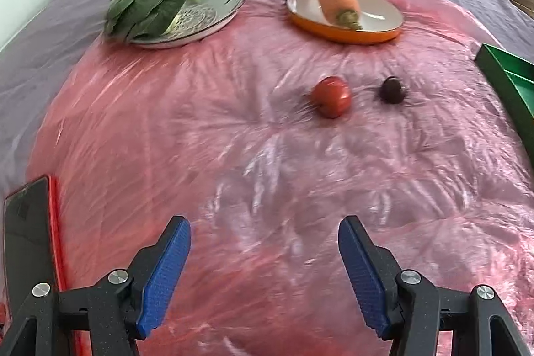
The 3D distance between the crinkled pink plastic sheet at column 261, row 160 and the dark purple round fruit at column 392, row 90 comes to 14.0cm.
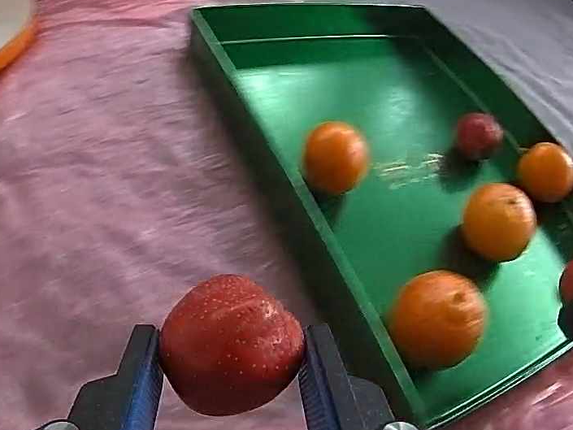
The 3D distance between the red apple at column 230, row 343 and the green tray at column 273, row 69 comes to 27.3cm.
